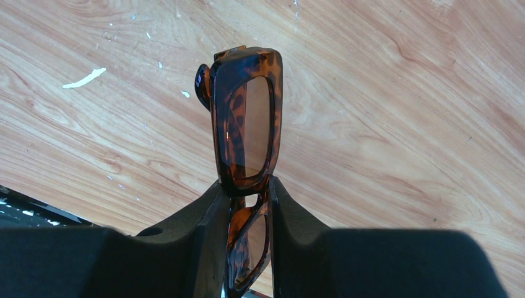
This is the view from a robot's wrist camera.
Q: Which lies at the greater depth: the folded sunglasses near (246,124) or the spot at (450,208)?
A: the spot at (450,208)
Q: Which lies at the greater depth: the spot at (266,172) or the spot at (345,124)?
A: the spot at (345,124)
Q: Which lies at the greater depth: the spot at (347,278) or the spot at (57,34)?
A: the spot at (57,34)
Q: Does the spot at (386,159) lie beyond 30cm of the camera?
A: nope
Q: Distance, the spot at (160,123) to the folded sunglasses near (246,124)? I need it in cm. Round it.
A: about 12cm
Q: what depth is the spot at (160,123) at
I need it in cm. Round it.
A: about 20cm
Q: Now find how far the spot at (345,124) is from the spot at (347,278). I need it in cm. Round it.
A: about 20cm
